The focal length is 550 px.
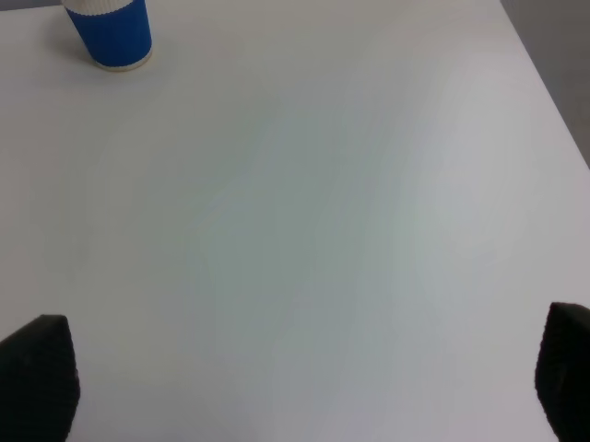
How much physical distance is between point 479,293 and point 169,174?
0.794 feet

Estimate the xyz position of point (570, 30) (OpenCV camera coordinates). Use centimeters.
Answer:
(27.7, -19.3, 55.9)

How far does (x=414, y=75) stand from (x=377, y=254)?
199mm

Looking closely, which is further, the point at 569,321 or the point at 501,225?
the point at 501,225

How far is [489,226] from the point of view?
1.268ft

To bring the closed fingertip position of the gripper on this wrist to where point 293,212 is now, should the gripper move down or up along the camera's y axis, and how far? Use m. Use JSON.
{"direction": "up", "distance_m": 0.040}

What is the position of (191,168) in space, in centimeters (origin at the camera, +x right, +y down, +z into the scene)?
(-7.9, -4.3, 43.4)

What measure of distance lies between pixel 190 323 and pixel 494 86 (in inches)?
12.78

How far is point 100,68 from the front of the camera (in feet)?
1.697

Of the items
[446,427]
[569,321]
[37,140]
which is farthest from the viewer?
[37,140]

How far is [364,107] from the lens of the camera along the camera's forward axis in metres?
0.469

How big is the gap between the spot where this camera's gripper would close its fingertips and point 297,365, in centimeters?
21.6

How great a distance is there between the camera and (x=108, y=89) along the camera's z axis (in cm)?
49.8

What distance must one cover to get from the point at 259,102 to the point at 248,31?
0.352ft

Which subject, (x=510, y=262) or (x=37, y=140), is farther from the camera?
(x=37, y=140)

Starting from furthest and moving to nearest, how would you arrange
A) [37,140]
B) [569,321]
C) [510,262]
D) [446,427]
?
[37,140], [510,262], [446,427], [569,321]

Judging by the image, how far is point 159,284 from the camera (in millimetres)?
369

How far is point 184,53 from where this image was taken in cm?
52.7

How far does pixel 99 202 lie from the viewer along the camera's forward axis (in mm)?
416

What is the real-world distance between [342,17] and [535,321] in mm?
352

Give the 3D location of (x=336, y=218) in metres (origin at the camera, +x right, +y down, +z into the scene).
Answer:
(0.031, -0.004, 0.397)

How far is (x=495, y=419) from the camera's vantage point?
1.002 feet

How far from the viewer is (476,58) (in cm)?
50.3

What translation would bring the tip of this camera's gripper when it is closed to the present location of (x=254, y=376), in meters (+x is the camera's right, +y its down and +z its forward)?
(-0.027, 0.058, 0.207)

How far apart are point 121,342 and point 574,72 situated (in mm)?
459

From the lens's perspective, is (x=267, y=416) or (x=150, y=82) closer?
(x=267, y=416)

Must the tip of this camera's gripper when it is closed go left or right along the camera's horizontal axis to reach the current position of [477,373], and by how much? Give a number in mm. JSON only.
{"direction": "right", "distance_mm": 101}
